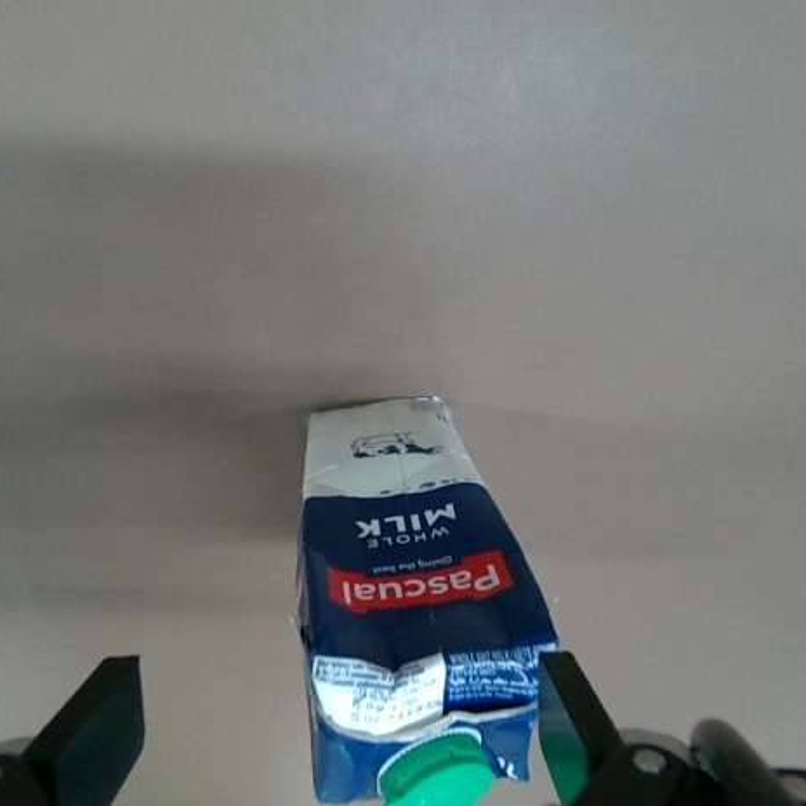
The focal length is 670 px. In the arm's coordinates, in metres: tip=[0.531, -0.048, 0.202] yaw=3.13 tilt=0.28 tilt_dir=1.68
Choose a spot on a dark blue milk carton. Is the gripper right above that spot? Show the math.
Dark blue milk carton: at (424, 617)
Going straight down, the gripper lands at: (345, 383)
Gap right in the picture ~ 0.023 m
Gap up in the picture ~ -0.006 m
Picture right, in the arm's axes = (cos(yaw), sin(yaw)) = (cos(3.13), sin(3.13)) = (-1.000, 0.012)
Picture up, in the arm's axes = (-sin(yaw), cos(yaw)) = (-0.012, -1.000)
Move = gap right * picture right + gap up * picture up = 0.023 * (-1.000, 0.012) + (-0.006) * (-0.012, -1.000) = (-0.023, 0.006) m
Goal = tip + move = (0.531, -0.048) + (-0.023, 0.006) = (0.508, -0.042) m
Distance to move = sqrt((-0.023)**2 + 0.006**2) = 0.024 m
Lined up (within 0.02 m)? 0.024 >= 0.02, so no
